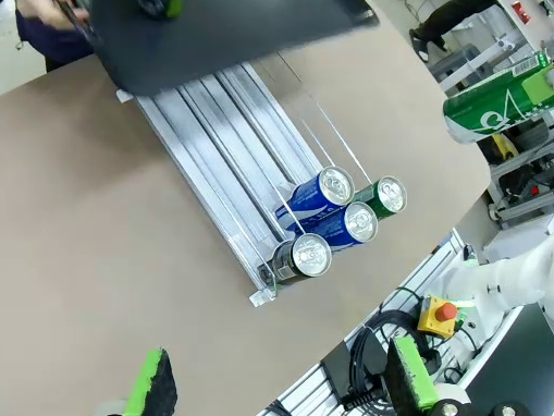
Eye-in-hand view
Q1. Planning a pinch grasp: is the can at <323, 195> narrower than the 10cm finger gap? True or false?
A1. true

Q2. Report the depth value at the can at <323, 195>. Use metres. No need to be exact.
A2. 0.47m

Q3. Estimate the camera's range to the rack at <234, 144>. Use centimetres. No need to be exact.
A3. 59cm

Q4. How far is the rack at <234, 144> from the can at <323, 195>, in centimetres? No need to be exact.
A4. 19cm

